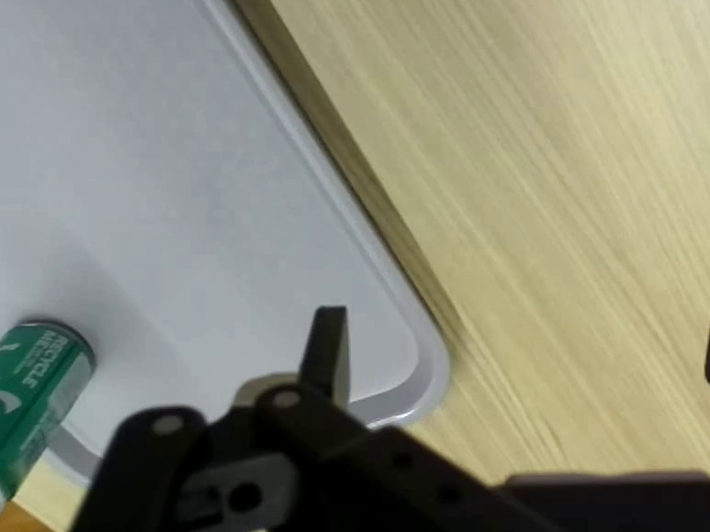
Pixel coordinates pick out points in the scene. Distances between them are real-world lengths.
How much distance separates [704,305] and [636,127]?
4.56 inches

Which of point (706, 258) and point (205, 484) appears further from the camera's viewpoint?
point (706, 258)

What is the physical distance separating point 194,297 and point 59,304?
0.088 meters

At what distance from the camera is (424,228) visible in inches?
14.03

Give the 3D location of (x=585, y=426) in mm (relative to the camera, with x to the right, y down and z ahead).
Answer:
(147, 103, 419)

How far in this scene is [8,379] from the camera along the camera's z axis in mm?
386

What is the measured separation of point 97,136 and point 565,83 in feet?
0.769

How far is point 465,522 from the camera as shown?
0.077 meters

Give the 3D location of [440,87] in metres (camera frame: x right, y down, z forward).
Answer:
(0.040, -0.084, 0.312)

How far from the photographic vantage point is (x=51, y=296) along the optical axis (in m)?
0.421

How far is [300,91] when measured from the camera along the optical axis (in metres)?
0.324

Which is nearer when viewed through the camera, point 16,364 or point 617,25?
point 617,25

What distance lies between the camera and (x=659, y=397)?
39.6cm

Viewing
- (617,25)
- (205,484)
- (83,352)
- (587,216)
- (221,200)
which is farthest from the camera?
(83,352)

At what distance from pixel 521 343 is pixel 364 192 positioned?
13.2 centimetres

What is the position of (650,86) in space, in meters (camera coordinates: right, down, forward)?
(0.135, -0.082, 0.295)

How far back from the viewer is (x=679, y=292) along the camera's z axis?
35.4 cm

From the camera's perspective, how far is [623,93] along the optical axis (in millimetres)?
299

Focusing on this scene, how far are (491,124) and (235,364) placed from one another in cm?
22.3

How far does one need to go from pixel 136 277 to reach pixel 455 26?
23.2 centimetres

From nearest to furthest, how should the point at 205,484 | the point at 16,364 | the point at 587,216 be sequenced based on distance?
the point at 205,484, the point at 587,216, the point at 16,364

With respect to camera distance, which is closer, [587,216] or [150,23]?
[150,23]

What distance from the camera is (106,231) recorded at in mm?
387
